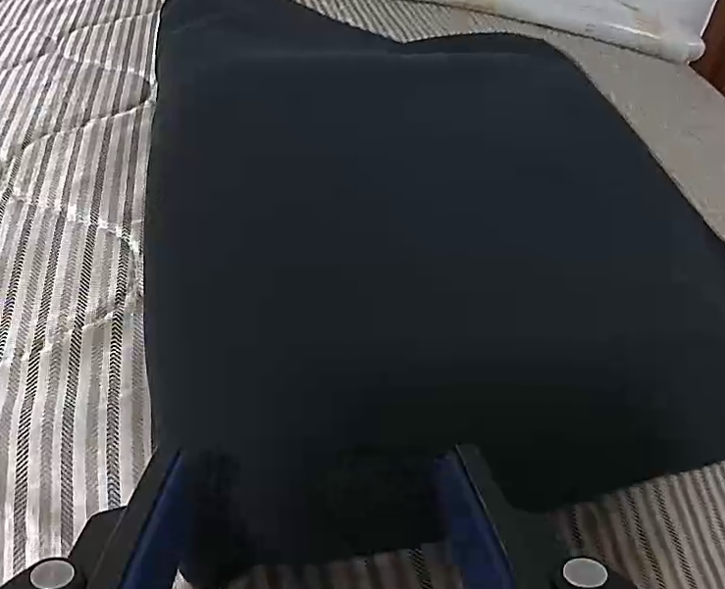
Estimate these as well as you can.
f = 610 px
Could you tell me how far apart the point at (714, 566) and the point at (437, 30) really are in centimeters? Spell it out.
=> Forty-five centimetres.
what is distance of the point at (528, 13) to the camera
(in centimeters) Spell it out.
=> Fifty-five centimetres.
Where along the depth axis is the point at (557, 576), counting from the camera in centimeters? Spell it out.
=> Seven centimetres.
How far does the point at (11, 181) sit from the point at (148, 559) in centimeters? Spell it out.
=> Twenty-four centimetres.
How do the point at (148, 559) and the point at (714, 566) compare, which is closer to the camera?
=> The point at (148, 559).
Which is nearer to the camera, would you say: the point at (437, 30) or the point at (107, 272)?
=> The point at (107, 272).
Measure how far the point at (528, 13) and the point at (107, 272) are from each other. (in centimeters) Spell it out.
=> Fifty-one centimetres.
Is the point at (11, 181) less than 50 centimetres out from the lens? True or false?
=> True.
